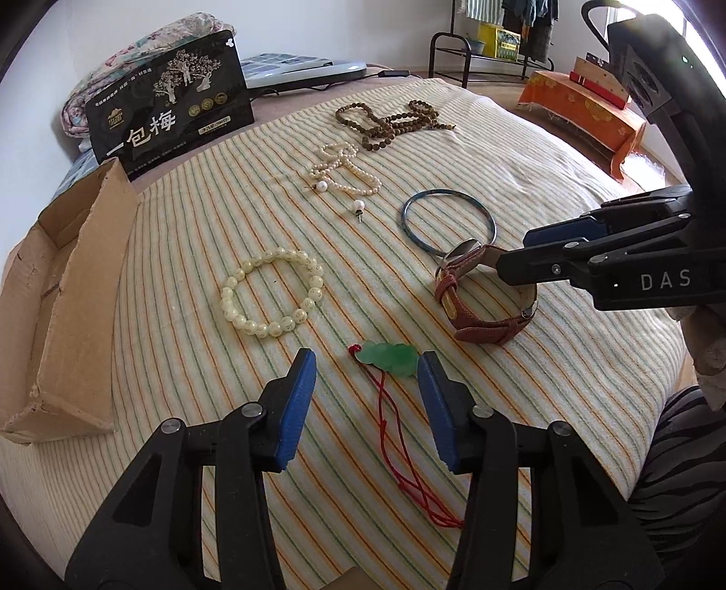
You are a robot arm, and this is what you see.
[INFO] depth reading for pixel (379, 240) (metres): 0.177
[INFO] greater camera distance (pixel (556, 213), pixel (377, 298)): pixel (556, 213)
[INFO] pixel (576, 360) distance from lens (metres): 0.125
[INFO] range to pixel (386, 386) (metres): 0.126
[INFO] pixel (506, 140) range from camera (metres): 0.274
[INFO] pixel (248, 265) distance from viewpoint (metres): 0.162
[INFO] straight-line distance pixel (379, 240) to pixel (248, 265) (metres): 0.084
